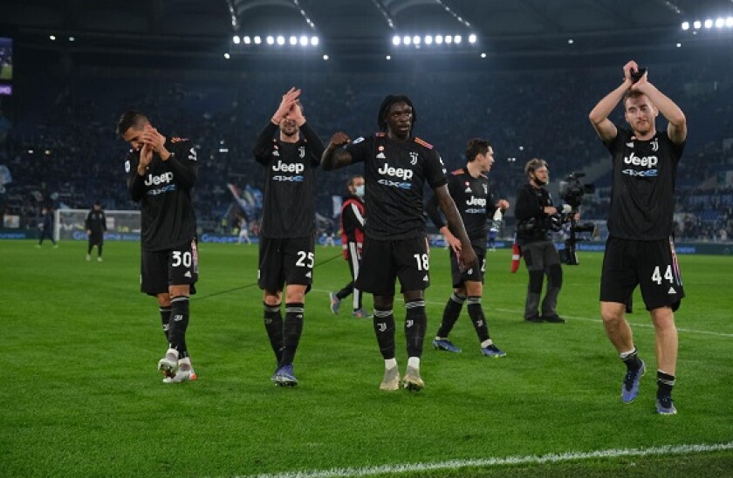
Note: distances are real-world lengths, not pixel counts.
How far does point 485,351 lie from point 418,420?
12.8 ft

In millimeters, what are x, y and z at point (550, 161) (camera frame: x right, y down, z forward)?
(12191, -5126, 65062)

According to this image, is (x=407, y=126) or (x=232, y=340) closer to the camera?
(x=407, y=126)

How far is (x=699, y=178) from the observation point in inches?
2297

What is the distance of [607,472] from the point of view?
17.5 feet

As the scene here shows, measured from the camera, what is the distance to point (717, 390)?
324 inches

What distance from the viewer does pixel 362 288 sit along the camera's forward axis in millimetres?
8289

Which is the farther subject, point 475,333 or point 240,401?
point 475,333

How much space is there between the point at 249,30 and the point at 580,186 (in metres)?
59.3

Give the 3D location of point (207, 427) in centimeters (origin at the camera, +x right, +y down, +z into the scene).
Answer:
(-107, 127, 657)

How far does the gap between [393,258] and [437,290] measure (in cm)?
1272

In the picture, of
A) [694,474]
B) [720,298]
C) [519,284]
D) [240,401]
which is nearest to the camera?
[694,474]

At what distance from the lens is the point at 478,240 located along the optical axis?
11.5 meters

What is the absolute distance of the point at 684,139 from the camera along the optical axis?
7254mm

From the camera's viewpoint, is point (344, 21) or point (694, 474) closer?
point (694, 474)

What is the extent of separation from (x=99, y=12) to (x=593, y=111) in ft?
200

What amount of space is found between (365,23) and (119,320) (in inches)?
2131

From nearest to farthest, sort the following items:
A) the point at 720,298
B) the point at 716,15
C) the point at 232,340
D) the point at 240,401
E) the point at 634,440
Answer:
the point at 634,440
the point at 240,401
the point at 232,340
the point at 720,298
the point at 716,15

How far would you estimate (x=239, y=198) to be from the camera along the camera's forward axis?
212ft

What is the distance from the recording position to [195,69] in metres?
74.5

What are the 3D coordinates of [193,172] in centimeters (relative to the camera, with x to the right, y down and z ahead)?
(-153, -59, 866)

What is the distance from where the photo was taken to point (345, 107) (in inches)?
2837

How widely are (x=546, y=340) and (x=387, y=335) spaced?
13.6ft
